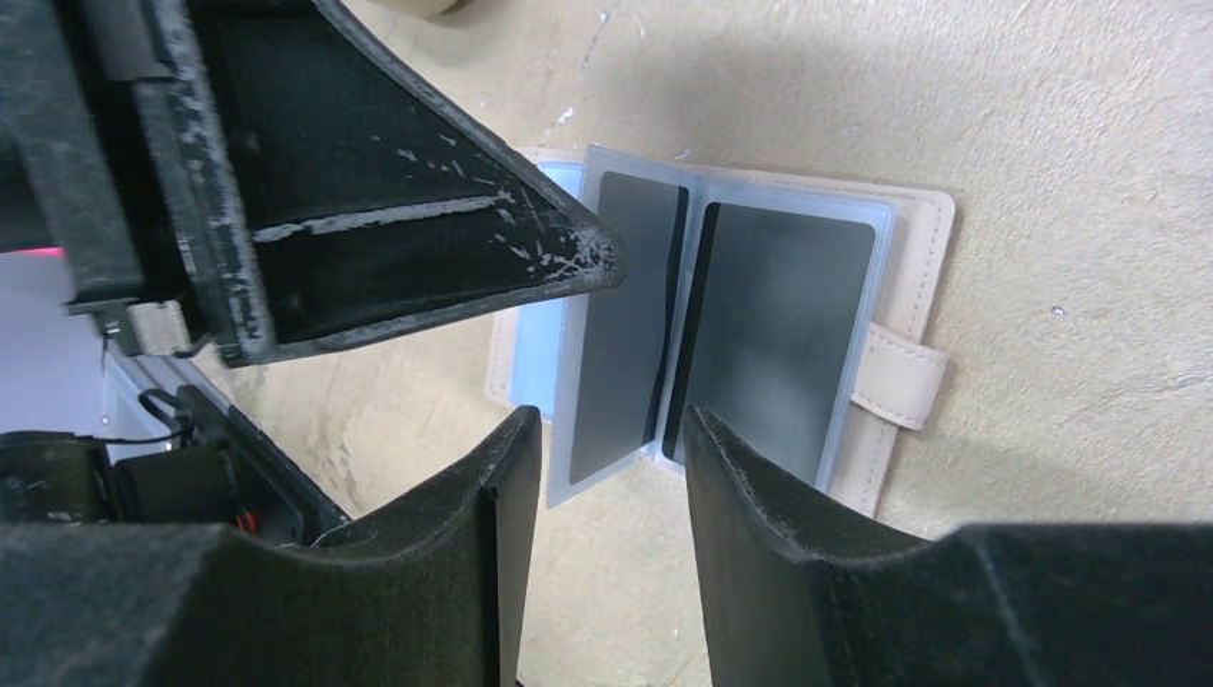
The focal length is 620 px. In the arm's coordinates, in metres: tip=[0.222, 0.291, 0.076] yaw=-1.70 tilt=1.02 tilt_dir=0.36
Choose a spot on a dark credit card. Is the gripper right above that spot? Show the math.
Dark credit card: pixel (780, 337)
Spot straight below the gripper: (726, 395)
Offset right in the picture: about 0.019 m
Offset up in the picture: about 0.019 m
Picture right, in the arm's axes = (cos(yaw), sin(yaw)) = (cos(-1.70), sin(-1.70)) = (-0.129, -0.992)
Picture up, in the arm's axes = (-sin(yaw), cos(yaw)) = (0.992, -0.129)
Move = offset right * picture right + offset up * picture up = 0.019 * (-0.129, -0.992) + 0.019 * (0.992, -0.129) = (0.016, -0.021) m
Goal = tip + move = (0.222, 0.291) + (0.016, -0.021) = (0.238, 0.270) m
Length of the move = sqrt(0.016^2 + (-0.021)^2) = 0.026 m
Lined up (within 0.02 m)? 0.026 >= 0.02, so no
